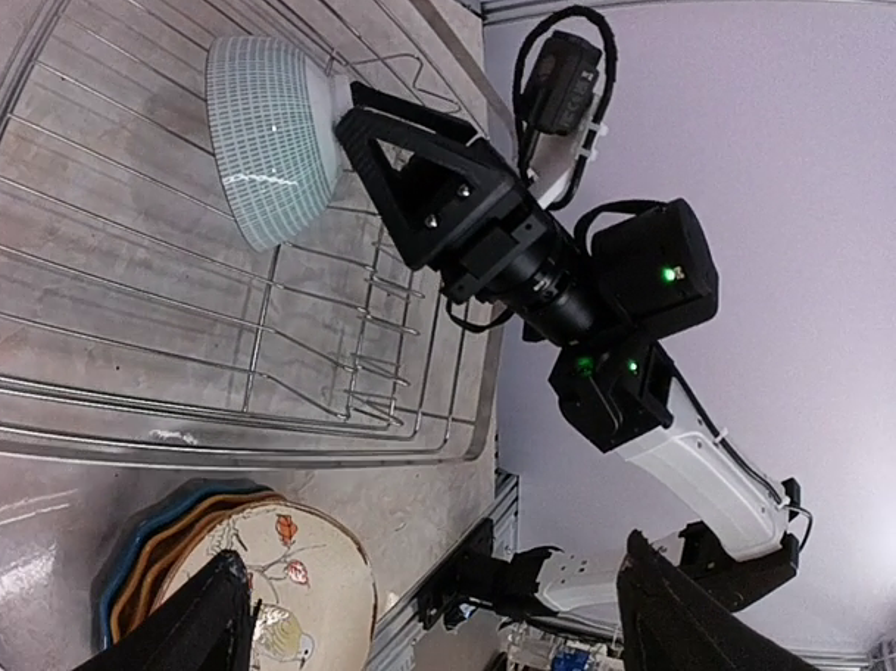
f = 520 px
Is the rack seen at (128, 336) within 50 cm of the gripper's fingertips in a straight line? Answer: yes
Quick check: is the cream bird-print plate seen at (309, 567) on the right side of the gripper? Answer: no
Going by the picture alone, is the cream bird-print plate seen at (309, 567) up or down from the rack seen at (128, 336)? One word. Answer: down
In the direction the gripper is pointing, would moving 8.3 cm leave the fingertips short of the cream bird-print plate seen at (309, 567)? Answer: yes
